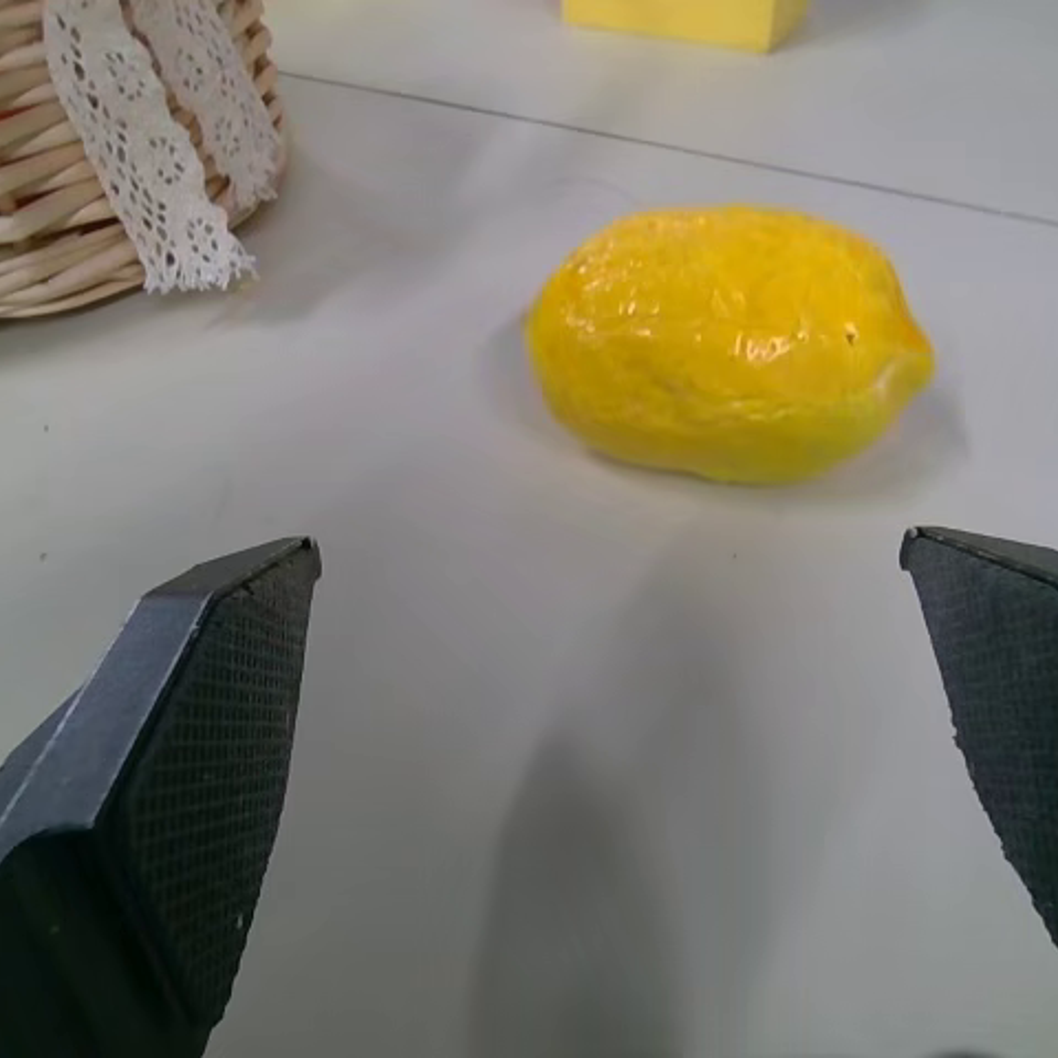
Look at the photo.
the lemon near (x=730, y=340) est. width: 7.7 cm
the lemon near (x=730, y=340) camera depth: 15.5 cm
